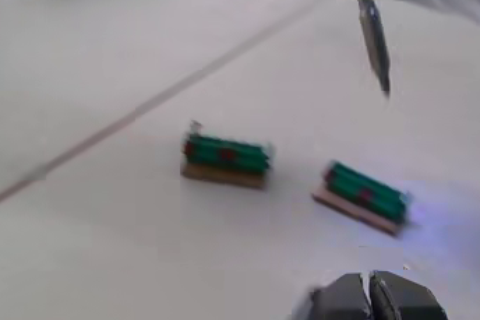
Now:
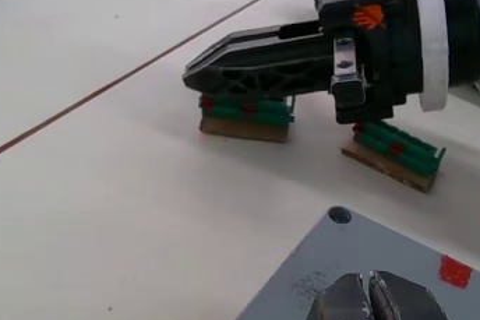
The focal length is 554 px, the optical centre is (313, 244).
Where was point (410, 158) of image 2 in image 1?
[379, 203]
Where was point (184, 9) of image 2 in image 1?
[163, 66]
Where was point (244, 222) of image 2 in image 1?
[227, 266]
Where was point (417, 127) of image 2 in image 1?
[384, 173]
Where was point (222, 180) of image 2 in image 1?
[205, 227]
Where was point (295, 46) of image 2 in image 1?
moved
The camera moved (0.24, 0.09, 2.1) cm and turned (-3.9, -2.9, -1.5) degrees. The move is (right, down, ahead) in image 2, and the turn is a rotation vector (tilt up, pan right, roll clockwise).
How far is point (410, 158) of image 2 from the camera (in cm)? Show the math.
Same point in image 1: (379, 203)
Lens distortion: small
With the camera's turn undone = (379, 203) rotated by (3.9, 2.9, 1.5) degrees = (410, 167)
Disparity in y = 167 − 158 = 9 px, too small to triangulate
Depth by eye ≈ 27.8 cm
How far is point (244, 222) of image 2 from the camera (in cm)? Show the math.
Same point in image 1: (227, 266)
Lens distortion: small
With the camera's turn undone = (227, 266) rotated by (3.9, 2.9, 1.5) degrees = (255, 226)
Disparity in x = 255 − 244 = 11 px
Pixels from centre = 255 − 313 = -58 px
Depth = (focal length × move right − pixels from centre × move ahead) ÷ disparity = (554 × 0.24 − (-58) × 2.1) ÷ 11 = (132.96 − (-121.8)) ÷ 11 = 254.76 ÷ 11 = 23.2 cm
